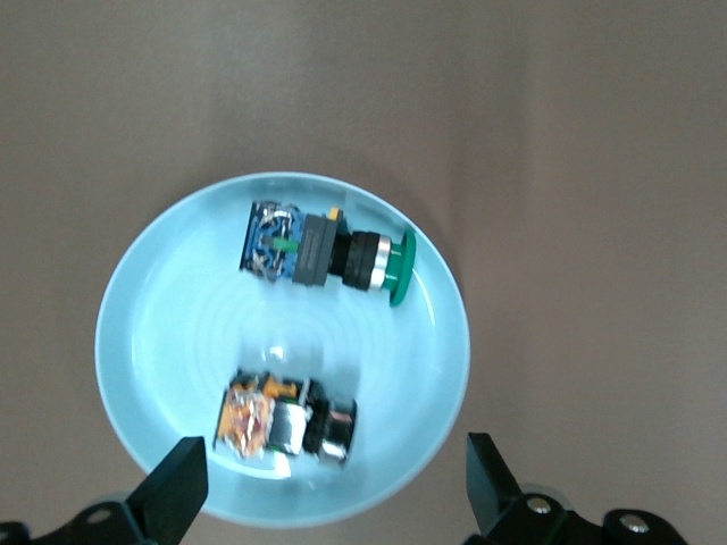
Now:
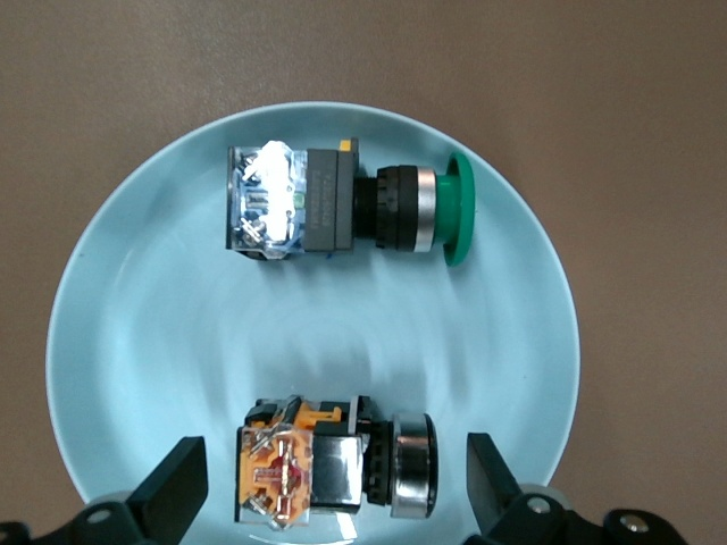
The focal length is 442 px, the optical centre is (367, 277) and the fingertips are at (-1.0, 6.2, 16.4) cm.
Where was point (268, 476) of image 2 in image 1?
[239, 423]
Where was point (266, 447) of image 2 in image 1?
[241, 404]
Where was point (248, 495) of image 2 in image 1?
[224, 432]
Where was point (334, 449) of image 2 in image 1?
[287, 412]
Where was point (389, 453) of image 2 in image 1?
[323, 422]
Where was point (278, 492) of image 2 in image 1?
[244, 434]
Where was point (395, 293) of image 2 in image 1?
[350, 313]
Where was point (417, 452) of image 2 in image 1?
[342, 424]
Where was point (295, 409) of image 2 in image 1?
[265, 380]
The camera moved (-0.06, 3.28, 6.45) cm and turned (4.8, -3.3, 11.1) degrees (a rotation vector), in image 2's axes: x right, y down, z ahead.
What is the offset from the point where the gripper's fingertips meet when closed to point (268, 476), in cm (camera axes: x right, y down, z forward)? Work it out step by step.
Match in image 1: (239, 423)
Lens distortion: small
With the camera's turn undone = (239, 423) rotated by (-4.8, 3.3, -11.1) degrees = (297, 483)
Disparity in x = 297 - 268 = 29 px
Pixels from centre = 297 - 367 = -70 px
Depth = (focal length × move right - pixels from centre × move ahead) / disparity = (442 × (-0.06) - (-70) × 6.45) / 29 = (-26.52 - (-451.5)) / 29 = 424.98 / 29 = 14.7 cm
Right of the camera = (x - centre x) × depth / focal length = (268 - 367) × 14.7 / 442 = -3.3 cm
Down from the camera = (y - centre y) × depth / focal length = (476 - 277) × 14.7 / 442 = 6.6 cm
Offset = (right, down, depth) - fingertips = (-3.3, 6.6, 14.7) - (-1.0, 6.2, 16.4) = (-2.3, 0.4, -1.7) cm
Would closing now pinch that exact spot? maybe
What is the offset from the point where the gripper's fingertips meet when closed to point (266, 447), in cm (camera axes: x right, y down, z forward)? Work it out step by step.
Match in image 1: (241, 404)
Lens distortion: small
With the camera's turn undone = (241, 404) rotated by (-4.8, 3.3, -11.1) degrees = (295, 463)
Disparity in x = 295 - 266 = 29 px
Pixels from centre = 295 - 367 = -72 px
Depth = (focal length × move right - pixels from centre × move ahead) / disparity = (442 × (-0.06) - (-72) × 6.45) / 29 = (-26.52 - (-464.4)) / 29 = 437.88 / 29 = 15.1 cm
Right of the camera = (x - centre x) × depth / focal length = (266 - 367) × 15.1 / 442 = -3.5 cm
Down from the camera = (y - centre y) × depth / focal length = (447 - 277) × 15.1 / 442 = 5.8 cm
Offset = (right, down, depth) - fingertips = (-3.5, 5.8, 15.1) - (-1.0, 6.2, 16.4) = (-2.5, -0.4, -1.3) cm
Would closing now pinch that exact spot? maybe
